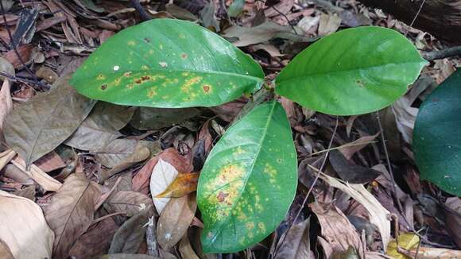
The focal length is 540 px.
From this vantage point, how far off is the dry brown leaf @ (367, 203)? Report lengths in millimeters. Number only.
423

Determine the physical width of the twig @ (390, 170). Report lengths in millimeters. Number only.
2

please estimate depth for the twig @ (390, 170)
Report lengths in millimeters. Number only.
463

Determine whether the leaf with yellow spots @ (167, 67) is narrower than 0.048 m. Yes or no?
No.

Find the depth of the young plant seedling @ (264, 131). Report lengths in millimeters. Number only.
391

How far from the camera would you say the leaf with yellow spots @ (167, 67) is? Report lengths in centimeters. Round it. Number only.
39

